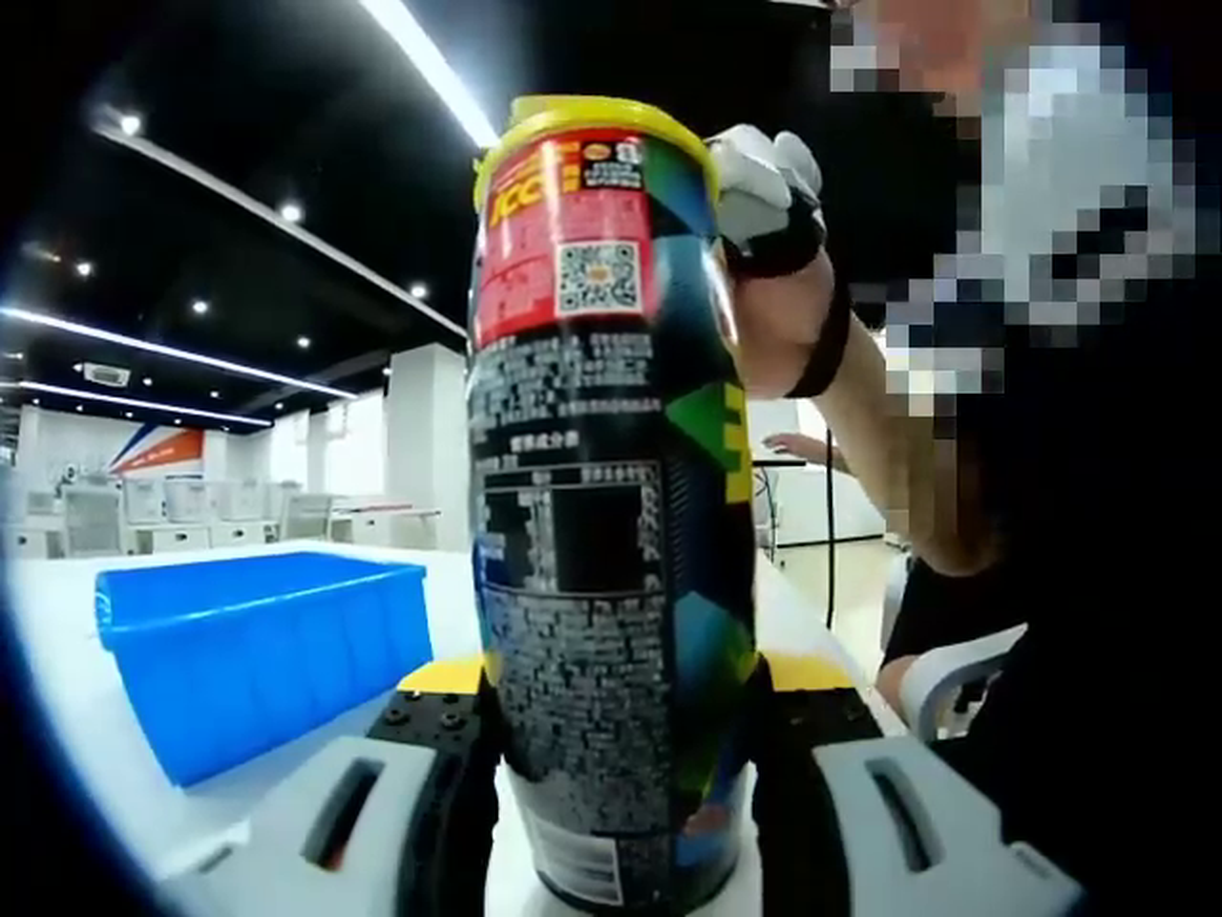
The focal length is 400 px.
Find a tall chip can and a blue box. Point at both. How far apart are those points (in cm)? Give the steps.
Tall chip can: pixel (613, 530), depth ≈ 6.4 cm
Blue box: pixel (319, 616), depth ≈ 15.2 cm
Gap across the image ≈ 16.9 cm
Depth gap = 15.2 - 6.4 = 8.8 cm
Total distance = √(gap across the image² + depth gap²) = √(16.9² + 8.8²) = 19.1 cm
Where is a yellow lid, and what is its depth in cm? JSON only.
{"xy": [545, 123], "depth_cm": 6.8}
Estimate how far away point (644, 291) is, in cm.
6.7
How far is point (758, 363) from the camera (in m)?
0.20
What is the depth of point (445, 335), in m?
4.21
